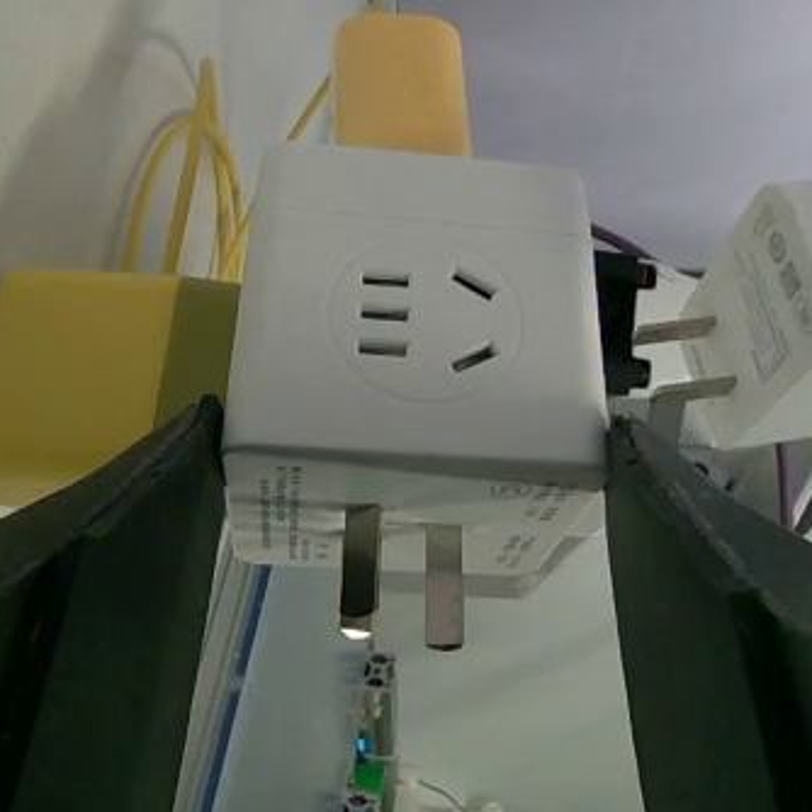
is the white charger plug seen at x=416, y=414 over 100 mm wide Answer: No
